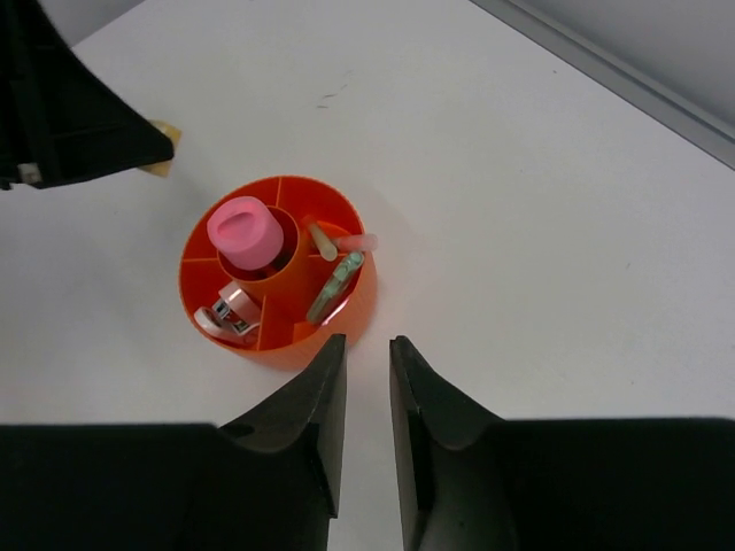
Operator: What's nearer the camera in this picture, point (271,327) or point (482,157)? Answer in JSON.
Robot: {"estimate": "point (271,327)"}
Operator: Is point (12,167) or point (272,412) the nearer one? Answer in JSON.
Robot: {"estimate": "point (272,412)"}
Operator: Of point (356,167) and point (60,20), which has the smaller depth? Answer in JSON.
Robot: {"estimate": "point (356,167)"}
Operator: Compute the depth of point (392,117) in camera coordinates. Use millimetres. Answer in JSON.
Robot: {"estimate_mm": 497}
Operator: Estimate, in the real 3D scene, the distance from point (12,167) to point (271,327). Use millimetres. Answer in JSON.
Robot: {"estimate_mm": 184}
